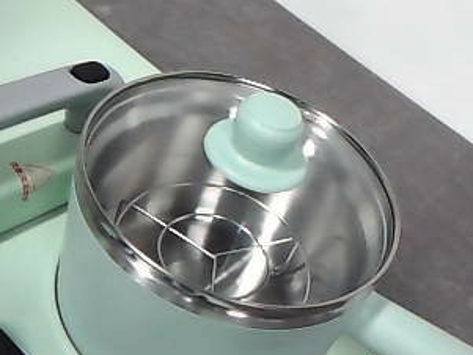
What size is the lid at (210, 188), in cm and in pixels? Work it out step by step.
Real size ≈ 15.1 cm
Opposite edges: (85, 126), (380, 273)
Size in pixels = √((380 - 85)² + (273 - 126)²) = 330 px
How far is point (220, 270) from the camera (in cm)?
39.3
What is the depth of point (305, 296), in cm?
37.8
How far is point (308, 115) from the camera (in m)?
0.38
